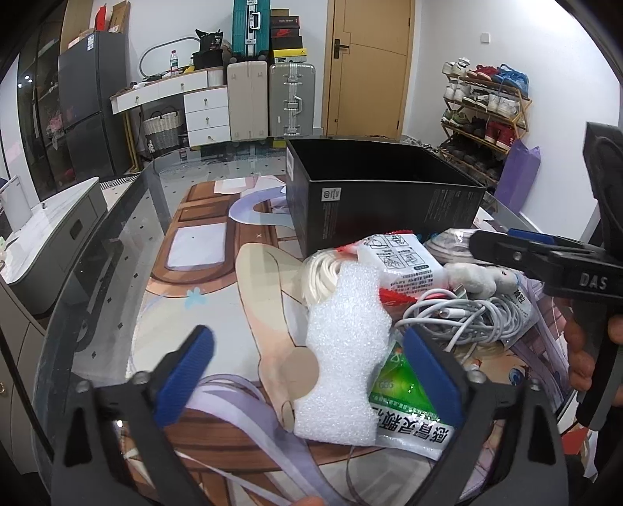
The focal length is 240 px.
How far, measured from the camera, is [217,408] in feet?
0.35

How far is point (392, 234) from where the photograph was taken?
0.567 feet

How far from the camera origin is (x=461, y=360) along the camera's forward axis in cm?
13.1

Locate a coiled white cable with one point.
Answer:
(467, 315)

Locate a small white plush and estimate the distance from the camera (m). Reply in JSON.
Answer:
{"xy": [475, 276], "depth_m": 0.141}

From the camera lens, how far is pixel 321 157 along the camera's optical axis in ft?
0.80

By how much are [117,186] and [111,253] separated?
1845 millimetres

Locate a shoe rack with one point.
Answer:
(483, 113)

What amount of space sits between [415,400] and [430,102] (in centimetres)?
259.9

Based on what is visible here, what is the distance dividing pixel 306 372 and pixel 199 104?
1.93 m

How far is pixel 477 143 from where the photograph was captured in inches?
51.45

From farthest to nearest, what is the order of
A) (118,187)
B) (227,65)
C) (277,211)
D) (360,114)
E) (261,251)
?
(360,114) > (118,187) > (227,65) > (277,211) > (261,251)

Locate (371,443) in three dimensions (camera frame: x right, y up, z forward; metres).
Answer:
(0.027, -0.080, 0.079)

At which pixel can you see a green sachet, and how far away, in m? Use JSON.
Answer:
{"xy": [405, 393], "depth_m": 0.107}

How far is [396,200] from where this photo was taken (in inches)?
6.59

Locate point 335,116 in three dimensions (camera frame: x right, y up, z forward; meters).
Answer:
(0.253, 1.432, 2.101)

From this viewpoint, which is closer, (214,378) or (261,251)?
(214,378)

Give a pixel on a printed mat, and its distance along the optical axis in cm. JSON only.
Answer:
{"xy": [203, 273], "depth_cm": 18.3}

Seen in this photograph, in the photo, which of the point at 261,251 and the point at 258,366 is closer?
the point at 258,366

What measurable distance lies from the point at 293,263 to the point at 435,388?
14.7 centimetres

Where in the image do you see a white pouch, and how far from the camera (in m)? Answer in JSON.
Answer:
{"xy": [401, 261], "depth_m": 0.142}

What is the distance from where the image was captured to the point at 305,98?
150.4cm

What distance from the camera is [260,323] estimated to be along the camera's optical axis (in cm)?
15.2
